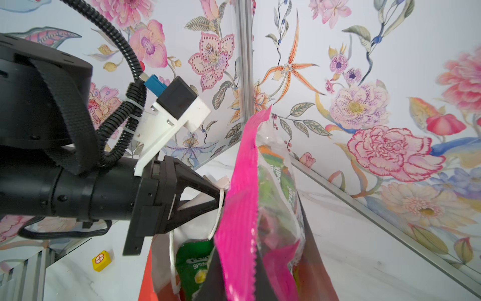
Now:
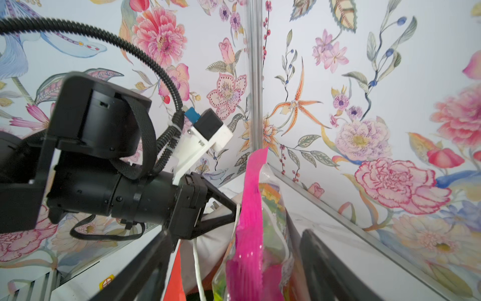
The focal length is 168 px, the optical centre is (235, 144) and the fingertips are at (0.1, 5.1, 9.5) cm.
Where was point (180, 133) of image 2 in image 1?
[141, 110]
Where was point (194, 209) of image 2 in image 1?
[160, 206]
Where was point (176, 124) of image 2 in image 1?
[133, 99]
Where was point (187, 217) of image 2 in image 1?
[152, 215]
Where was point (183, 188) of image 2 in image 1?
[143, 184]
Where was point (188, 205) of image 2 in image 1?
[151, 203]
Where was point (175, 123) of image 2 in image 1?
[132, 97]
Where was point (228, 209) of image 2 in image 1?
[209, 196]
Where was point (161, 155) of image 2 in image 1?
[119, 140]
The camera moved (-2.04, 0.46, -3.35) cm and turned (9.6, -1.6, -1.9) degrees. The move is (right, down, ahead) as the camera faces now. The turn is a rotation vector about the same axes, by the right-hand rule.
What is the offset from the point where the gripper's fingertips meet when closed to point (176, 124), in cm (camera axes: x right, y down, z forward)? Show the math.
Same point in image 1: (133, 99)
Lens distortion: small
Corrected for the turn = (133, 99) rotated by (-9.6, 1.6, 1.9) degrees = (143, 126)
Shift in x = 143 - 176 = -33 px
Pixels from centre = 143 - 235 = -92 px
Depth = (focal length · move right - pixels from centre · move ahead) / shift = (168 · (-2.04) - (-92) · (-3.35)) / (-33) = (-342.72 - 308.2) / (-33) = -650.92 / (-33) = 19.7 cm
Right of the camera ≈ -6.8 cm
Down from the camera ≈ -2.2 cm
Offset = (right, down, depth) - fingertips = (-6.8, -2.2, 19.7) - (0.1, 5.1, 9.5) = (-6.9, -7.3, 10.2) cm
Between the fingers? no
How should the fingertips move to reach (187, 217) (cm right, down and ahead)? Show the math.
Same point in image 1: (152, 215)
Lens distortion: small
Corrected for the turn = (152, 215) rotated by (-9.6, 1.6, 1.9) degrees = (148, 247)
Shift in x = 148 - 187 = -39 px
Pixels from centre = 148 - 235 = -87 px
Depth = (focal length · move right - pixels from centre · move ahead) / shift = (168 · (-2.04) - (-87) · (-3.35)) / (-39) = (-342.72 - 291.45) / (-39) = -634.17 / (-39) = 16.3 cm
Right of the camera ≈ -4.6 cm
Down from the camera ≈ 6.6 cm
Offset = (right, down, depth) - fingertips = (-4.6, 6.6, 16.3) - (0.1, 5.1, 9.5) = (-4.7, 1.5, 6.8) cm
Between the fingers? no
